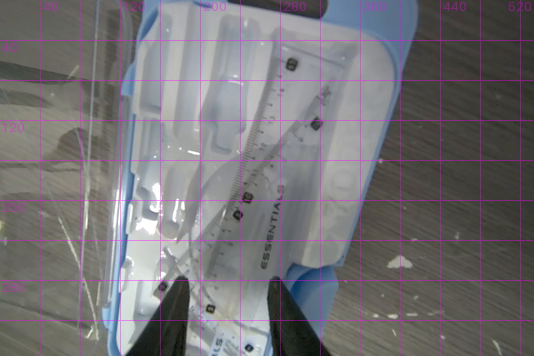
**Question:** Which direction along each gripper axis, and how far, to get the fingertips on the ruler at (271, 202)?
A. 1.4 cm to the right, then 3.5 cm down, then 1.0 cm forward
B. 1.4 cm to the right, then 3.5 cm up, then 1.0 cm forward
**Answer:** B

